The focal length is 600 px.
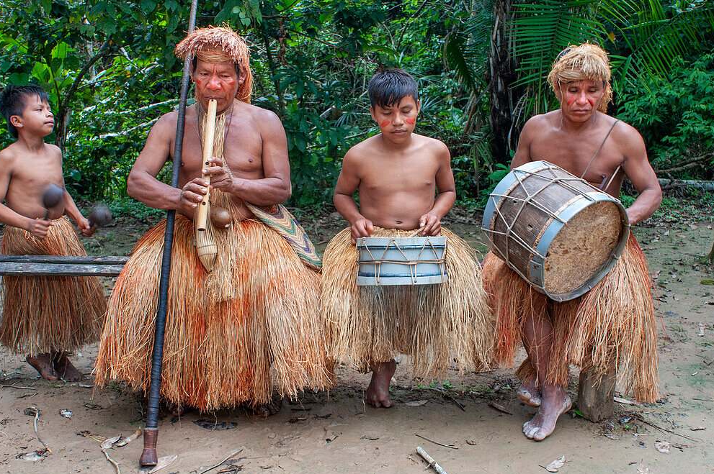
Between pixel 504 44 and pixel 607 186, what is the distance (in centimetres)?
363

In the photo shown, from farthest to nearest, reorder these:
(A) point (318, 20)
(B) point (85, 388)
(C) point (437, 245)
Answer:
1. (A) point (318, 20)
2. (B) point (85, 388)
3. (C) point (437, 245)

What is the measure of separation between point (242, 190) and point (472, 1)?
5.32 metres

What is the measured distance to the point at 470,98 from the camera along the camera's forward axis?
6697mm

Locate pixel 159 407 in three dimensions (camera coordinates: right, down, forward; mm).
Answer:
(-913, 789, 2760)

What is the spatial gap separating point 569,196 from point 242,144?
142 centimetres

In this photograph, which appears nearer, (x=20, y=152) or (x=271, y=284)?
(x=271, y=284)

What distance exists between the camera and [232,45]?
102 inches

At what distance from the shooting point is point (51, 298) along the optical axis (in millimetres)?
3180

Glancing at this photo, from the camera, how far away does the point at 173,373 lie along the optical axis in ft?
8.41

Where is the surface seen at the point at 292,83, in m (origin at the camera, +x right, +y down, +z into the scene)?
(-0.53, -1.25, 4.86)

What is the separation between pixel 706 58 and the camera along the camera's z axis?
7.60 m

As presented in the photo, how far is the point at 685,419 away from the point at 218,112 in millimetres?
2546

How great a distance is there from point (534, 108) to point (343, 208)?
2.95 m

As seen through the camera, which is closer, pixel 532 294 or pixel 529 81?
pixel 532 294

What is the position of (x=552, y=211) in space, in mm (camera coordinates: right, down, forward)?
(750, -100, 2314)

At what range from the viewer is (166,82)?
267 inches

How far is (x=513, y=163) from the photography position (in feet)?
9.49

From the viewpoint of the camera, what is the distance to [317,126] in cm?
495

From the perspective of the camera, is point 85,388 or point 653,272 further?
point 653,272

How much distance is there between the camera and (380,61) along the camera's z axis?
5.26m

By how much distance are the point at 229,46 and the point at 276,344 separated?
131 cm

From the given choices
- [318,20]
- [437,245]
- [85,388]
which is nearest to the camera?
[437,245]
